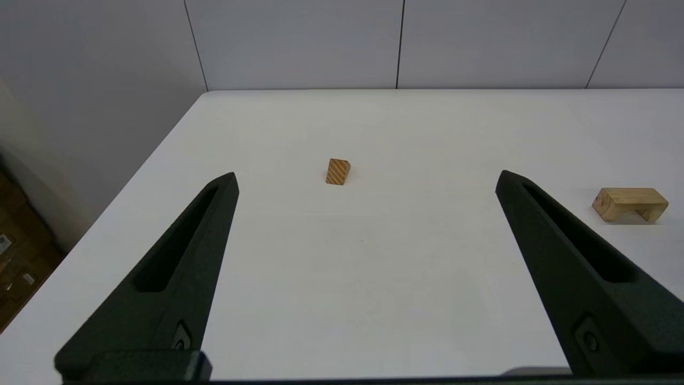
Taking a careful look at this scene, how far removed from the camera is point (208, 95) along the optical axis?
700 millimetres

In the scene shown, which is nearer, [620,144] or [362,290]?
[362,290]

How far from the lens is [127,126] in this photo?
777 mm

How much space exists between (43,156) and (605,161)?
1184mm

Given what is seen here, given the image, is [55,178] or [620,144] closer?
[620,144]

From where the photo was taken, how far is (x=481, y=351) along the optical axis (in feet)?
0.944

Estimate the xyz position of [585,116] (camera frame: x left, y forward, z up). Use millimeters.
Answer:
(-432, 617, 145)

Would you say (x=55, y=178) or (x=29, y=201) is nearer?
(x=55, y=178)

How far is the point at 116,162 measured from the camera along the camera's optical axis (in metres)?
0.842

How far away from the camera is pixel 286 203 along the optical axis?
43.5 centimetres

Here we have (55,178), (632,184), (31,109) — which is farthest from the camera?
(55,178)

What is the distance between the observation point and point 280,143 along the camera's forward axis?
552mm

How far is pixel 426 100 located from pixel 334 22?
226 mm

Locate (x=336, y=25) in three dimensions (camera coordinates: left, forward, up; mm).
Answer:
(20, 646, 322)

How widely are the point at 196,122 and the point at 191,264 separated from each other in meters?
0.596

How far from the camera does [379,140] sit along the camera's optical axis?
0.556m

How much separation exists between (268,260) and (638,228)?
427mm

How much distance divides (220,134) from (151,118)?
0.303 meters

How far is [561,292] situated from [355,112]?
580mm

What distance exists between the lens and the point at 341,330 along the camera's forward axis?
0.303 meters

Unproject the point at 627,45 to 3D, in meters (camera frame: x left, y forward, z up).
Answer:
(-0.548, 0.667, 0.297)

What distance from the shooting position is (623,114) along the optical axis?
24.57 inches

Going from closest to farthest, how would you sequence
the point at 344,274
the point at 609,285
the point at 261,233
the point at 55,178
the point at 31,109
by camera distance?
the point at 609,285 < the point at 344,274 < the point at 261,233 < the point at 31,109 < the point at 55,178
